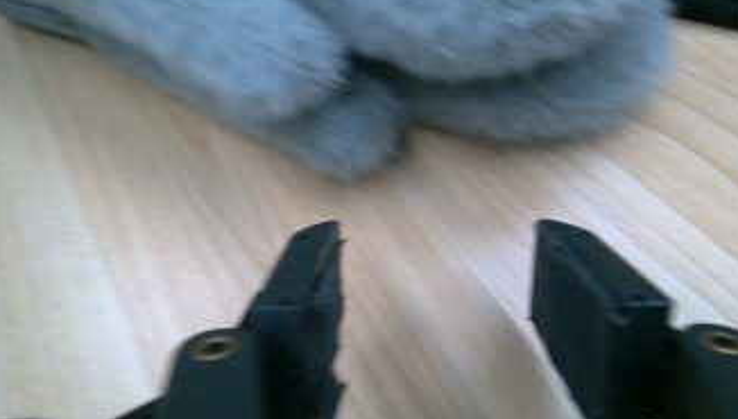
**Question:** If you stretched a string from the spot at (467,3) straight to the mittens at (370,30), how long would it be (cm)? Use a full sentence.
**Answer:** Measured point to point, the spot at (467,3) and the mittens at (370,30) are 2.4cm apart.

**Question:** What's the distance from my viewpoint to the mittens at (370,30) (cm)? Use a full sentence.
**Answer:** The z-distance from the camera to the mittens at (370,30) is 12.2cm.

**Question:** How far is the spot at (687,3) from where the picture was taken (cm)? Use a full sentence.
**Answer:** The spot at (687,3) has a depth from the camera of 15.5cm.

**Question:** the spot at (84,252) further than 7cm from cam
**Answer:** Yes.

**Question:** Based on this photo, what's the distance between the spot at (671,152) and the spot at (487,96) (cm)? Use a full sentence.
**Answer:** From the spot at (671,152) to the spot at (487,96) it is 5.5cm.

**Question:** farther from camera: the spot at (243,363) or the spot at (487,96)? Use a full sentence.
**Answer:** Comparing how far the spot at (243,363) and the spot at (487,96) are from the camera, the farther is the spot at (487,96).

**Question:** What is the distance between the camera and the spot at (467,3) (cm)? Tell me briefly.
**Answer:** Measured from the camera, the spot at (467,3) is 11.3cm away.

